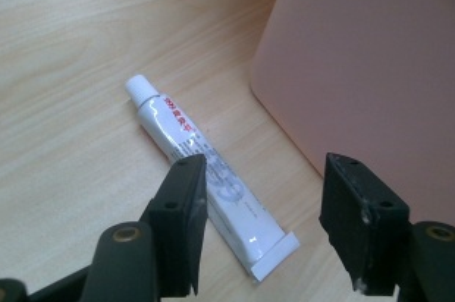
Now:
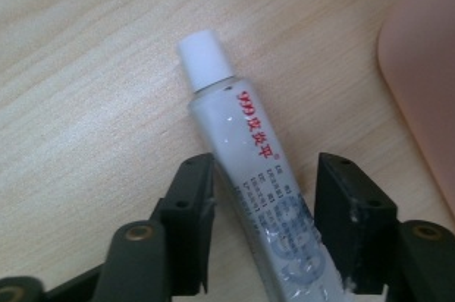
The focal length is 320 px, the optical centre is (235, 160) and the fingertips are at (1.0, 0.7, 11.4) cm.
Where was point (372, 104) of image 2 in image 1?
[253, 114]
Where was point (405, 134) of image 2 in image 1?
[277, 128]
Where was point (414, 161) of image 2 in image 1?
[286, 143]
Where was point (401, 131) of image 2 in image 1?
[274, 127]
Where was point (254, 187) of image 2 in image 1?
[185, 146]
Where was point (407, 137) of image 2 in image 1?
[278, 130]
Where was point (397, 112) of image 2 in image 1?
[269, 116]
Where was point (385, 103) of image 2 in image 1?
[260, 112]
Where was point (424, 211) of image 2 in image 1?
[299, 172]
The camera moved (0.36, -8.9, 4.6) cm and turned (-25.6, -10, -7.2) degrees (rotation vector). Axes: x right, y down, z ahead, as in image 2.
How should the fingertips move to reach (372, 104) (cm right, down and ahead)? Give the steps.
In image 1: (253, 114)
Lens distortion: small
Without the rotation = (253, 114) rotated by (25.6, 10, 7.2) degrees = (338, -51)
Parallax in y = -51 - 104 = -155 px
Pixels from centre = -51 - 160 = -211 px
Depth = (focal length * move down - pixels from centre * move ahead) / parallax = (320 * (-8.9) - (-211) * 4.6) / (-155) = (-2848 - (-970.6)) / (-155) = -1877.4 / (-155) = 12.1 cm
Right of the camera = (x - centre x) * depth / focal length = (372 - 235) * 12.1 / 320 = 5.2 cm
Down from the camera = (y - centre y) * depth / focal length = (104 - 160) * 12.1 / 320 = -2.1 cm
Offset = (right, down, depth) - fingertips = (5.2, -2.1, 12.1) - (1.0, 0.7, 11.4) = (4.2, -2.8, 0.7) cm
Between the fingers? no
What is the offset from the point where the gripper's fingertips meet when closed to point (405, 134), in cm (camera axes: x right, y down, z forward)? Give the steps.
In image 1: (277, 128)
Lens distortion: small
Without the rotation = (277, 128) rotated by (25.6, 10, 7.2) degrees = (364, -29)
Parallax in y = -29 - 134 = -163 px
Pixels from centre = -29 - 160 = -189 px
Depth = (focal length * move down - pixels from centre * move ahead) / parallax = (320 * (-8.9) - (-189) * 4.6) / (-163) = (-2848 - (-869.4)) / (-163) = -1978.6 / (-163) = 12.1 cm
Right of the camera = (x - centre x) * depth / focal length = (405 - 235) * 12.1 / 320 = 6.4 cm
Down from the camera = (y - centre y) * depth / focal length = (134 - 160) * 12.1 / 320 = -1.0 cm
Offset = (right, down, depth) - fingertips = (6.4, -1.0, 12.1) - (1.0, 0.7, 11.4) = (5.4, -1.7, 0.7) cm
Between the fingers? no
